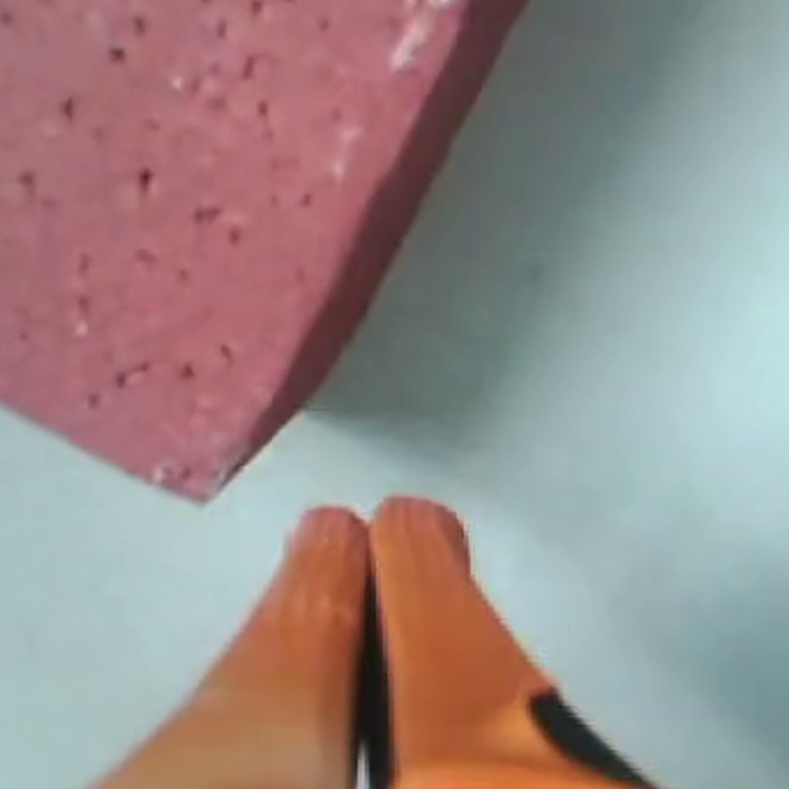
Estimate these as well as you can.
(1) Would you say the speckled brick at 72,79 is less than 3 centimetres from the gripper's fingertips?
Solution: No
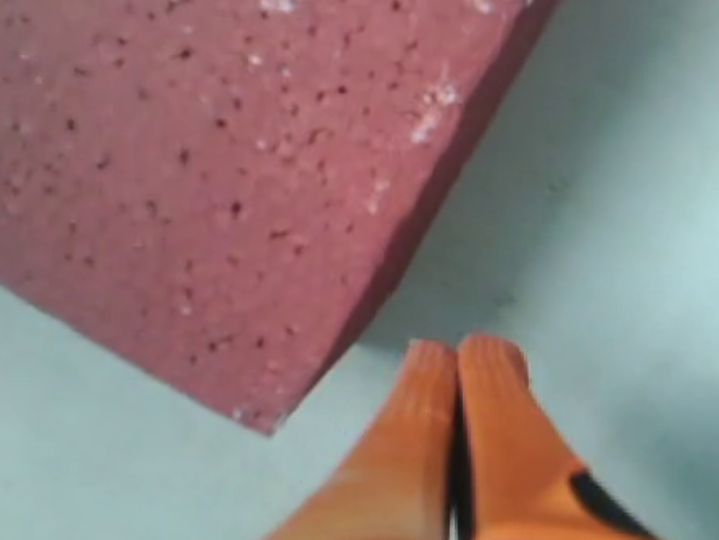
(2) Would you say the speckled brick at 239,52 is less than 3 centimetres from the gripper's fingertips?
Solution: No
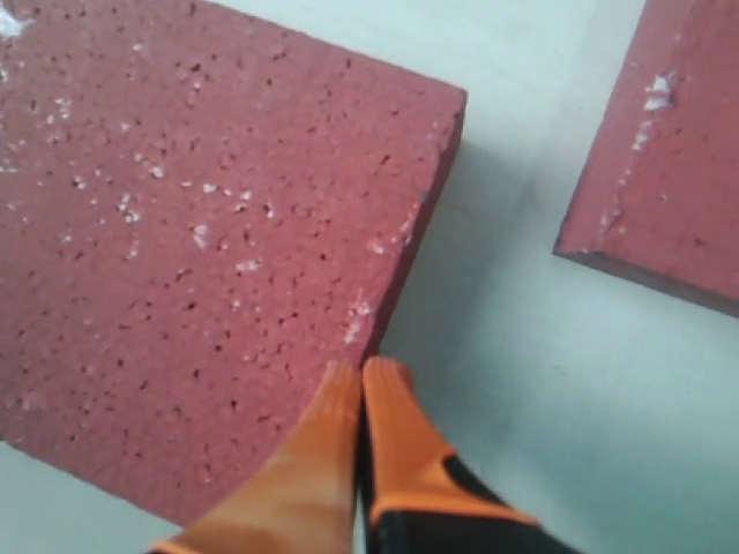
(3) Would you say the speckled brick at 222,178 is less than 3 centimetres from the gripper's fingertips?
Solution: No
